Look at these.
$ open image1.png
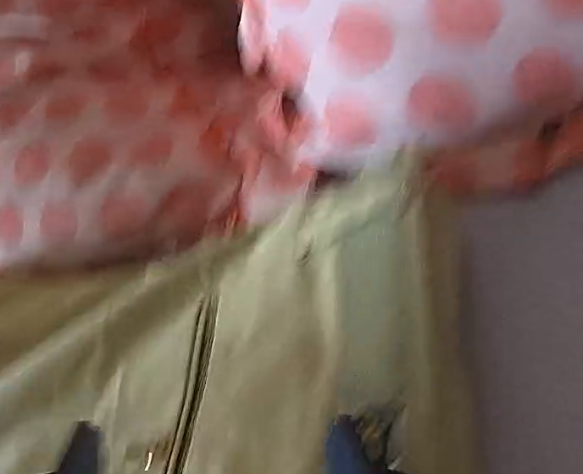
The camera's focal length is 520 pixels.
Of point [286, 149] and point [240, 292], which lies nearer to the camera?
point [240, 292]
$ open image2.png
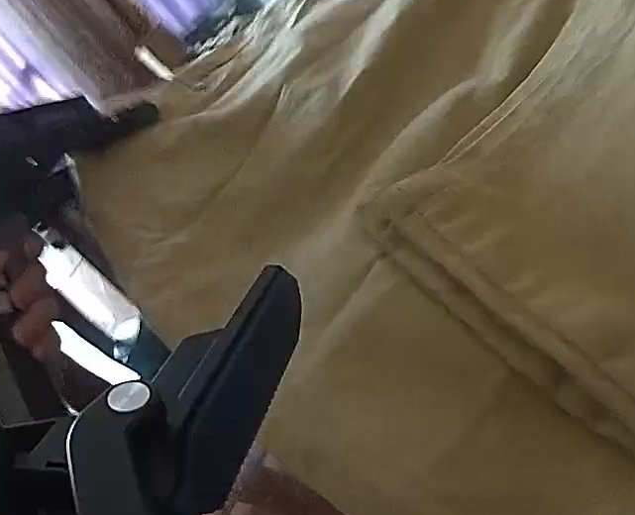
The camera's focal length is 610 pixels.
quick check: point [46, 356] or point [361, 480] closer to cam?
point [361, 480]
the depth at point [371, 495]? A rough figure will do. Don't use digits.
fourteen centimetres
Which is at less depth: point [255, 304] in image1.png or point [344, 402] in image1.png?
point [344, 402] in image1.png
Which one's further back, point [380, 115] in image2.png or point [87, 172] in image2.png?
point [87, 172] in image2.png
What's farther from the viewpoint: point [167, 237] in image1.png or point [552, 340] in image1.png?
point [167, 237] in image1.png
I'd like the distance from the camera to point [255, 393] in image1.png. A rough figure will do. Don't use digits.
eighteen centimetres
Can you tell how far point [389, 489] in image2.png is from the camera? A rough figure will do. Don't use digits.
fourteen centimetres
